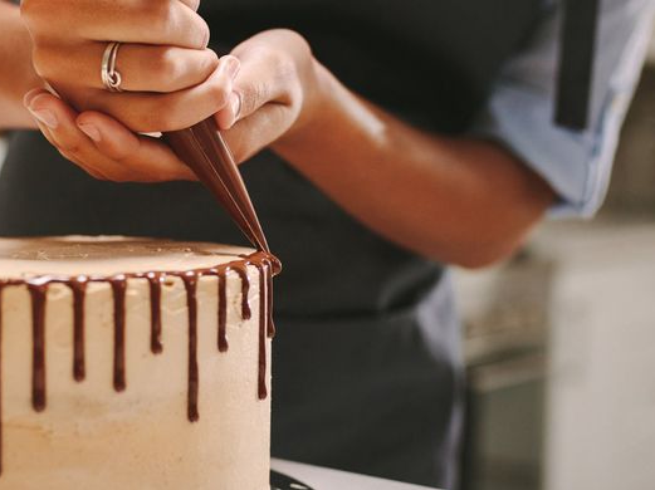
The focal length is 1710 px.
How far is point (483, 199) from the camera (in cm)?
100.8
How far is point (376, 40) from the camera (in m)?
1.022
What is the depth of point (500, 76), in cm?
106.3
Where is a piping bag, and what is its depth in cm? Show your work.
Position in the image: (219, 176)
Edge pixels: (187, 130), (280, 268)
Size in pixels = √((280 - 187)² + (268 - 130)²) = 166 px
True size ≈ 7.0 cm
Distance = focal length · true size / size in pixels = 1710 · 7.0 / 166 = 72.1 cm
